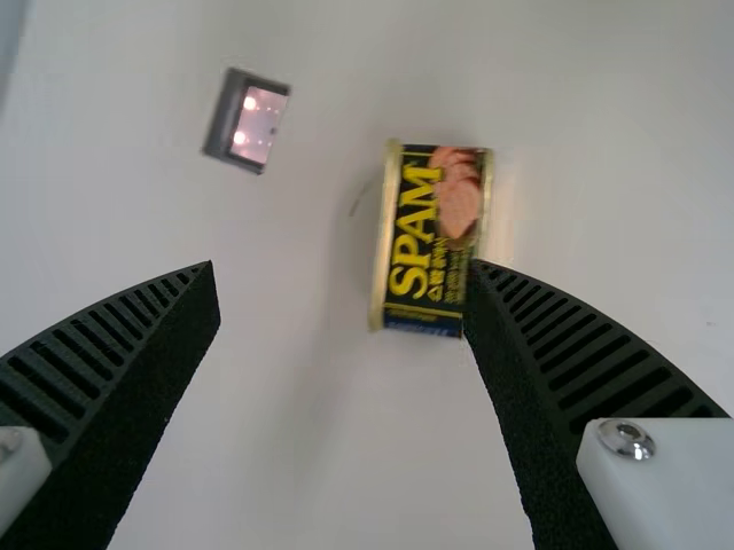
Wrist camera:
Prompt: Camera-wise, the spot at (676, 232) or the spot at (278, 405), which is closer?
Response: spot at (676, 232)

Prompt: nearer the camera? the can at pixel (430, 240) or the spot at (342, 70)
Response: can at pixel (430, 240)

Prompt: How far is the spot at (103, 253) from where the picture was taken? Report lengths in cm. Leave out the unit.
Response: 34.2

